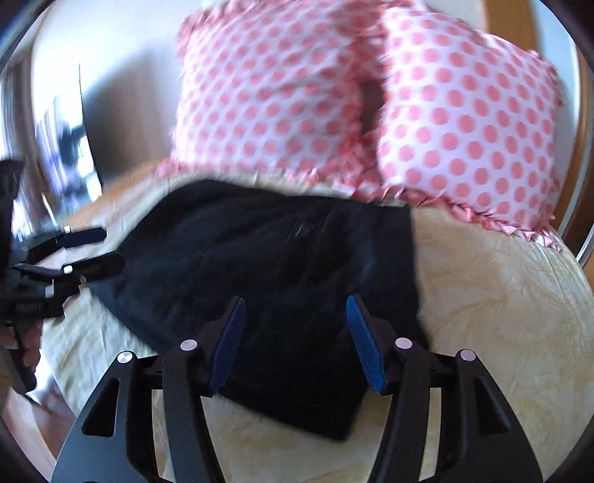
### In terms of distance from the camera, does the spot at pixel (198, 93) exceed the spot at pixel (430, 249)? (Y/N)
Y.

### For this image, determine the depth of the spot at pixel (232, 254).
229 mm.

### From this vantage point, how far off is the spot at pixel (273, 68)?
344 mm.

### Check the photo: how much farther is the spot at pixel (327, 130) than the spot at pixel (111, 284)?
179 mm.

